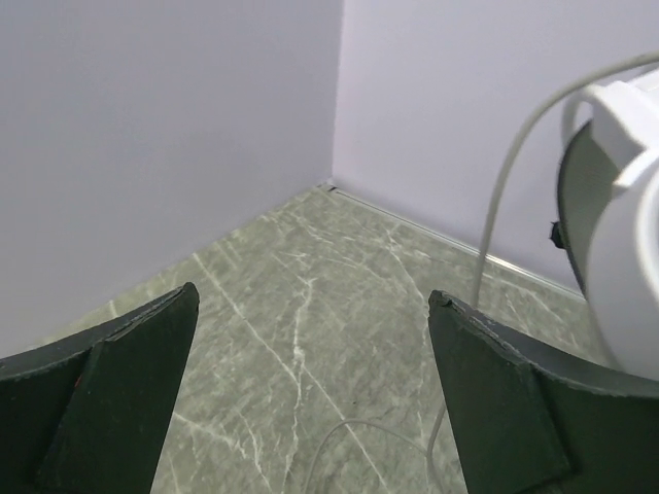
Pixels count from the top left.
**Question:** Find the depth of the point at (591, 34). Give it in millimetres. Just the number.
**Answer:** 545

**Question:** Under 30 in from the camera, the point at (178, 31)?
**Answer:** yep

